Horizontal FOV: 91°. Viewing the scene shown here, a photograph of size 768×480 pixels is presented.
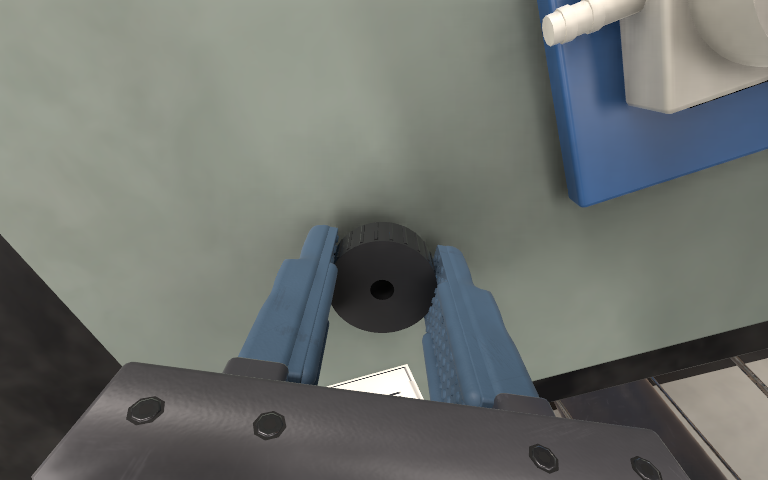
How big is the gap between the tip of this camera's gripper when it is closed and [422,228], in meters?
0.024

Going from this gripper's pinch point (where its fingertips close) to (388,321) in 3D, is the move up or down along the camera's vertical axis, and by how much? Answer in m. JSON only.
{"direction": "down", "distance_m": 0.021}

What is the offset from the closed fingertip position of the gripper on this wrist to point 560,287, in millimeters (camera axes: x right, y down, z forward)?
(82, 11, 21)

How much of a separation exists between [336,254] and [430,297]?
0.125ft

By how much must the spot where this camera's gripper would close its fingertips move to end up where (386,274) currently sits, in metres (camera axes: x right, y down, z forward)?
(0.002, 0.002, -0.019)

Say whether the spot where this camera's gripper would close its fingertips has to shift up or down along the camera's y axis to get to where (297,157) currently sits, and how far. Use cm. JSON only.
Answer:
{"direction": "up", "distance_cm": 4.3}

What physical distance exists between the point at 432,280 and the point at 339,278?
0.033 metres

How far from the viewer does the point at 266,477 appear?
49 mm

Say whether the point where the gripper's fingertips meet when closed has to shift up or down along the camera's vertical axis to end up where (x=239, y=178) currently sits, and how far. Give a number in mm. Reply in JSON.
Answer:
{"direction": "up", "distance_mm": 35}

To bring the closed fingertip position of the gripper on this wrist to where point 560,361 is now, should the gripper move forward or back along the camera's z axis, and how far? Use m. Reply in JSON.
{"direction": "forward", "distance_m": 0.041}

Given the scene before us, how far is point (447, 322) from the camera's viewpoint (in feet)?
0.353

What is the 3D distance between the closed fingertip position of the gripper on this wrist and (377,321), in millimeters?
23

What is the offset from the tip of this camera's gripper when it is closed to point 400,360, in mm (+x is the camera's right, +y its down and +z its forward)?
(9, 52, 40)

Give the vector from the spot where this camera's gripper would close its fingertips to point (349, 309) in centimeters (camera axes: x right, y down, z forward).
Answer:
(-1.2, 1.6, -1.2)

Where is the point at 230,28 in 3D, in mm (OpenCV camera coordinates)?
(-52, -71, 127)

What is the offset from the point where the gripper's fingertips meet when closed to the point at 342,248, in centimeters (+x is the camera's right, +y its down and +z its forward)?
(-1.4, -0.7, -1.7)

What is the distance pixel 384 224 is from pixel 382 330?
0.041m

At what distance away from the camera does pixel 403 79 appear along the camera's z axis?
0.134 meters

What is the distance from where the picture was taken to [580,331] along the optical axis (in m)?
0.185

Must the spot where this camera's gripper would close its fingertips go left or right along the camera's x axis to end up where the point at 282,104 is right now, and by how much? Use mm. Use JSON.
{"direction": "left", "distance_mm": 36}
